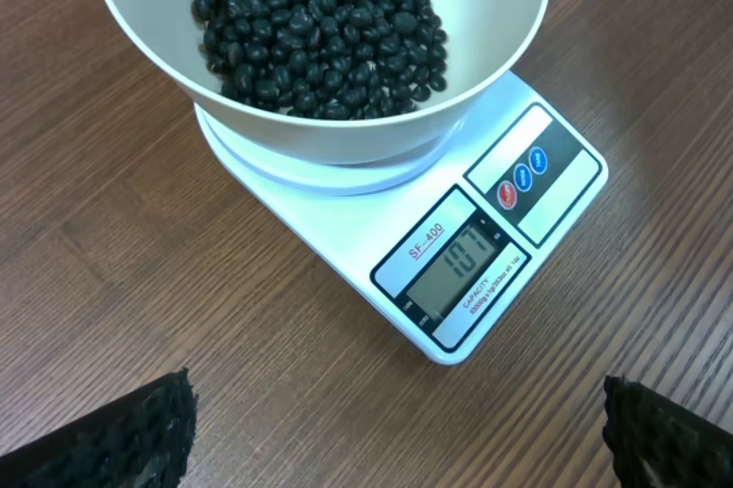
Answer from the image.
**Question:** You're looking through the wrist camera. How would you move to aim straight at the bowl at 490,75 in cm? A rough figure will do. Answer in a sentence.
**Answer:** Adjust 3 centimetres to the right and 6 centimetres up.

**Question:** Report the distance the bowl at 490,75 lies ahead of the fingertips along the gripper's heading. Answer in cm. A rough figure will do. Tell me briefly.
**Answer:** Roughly 11 centimetres ahead of the tips.

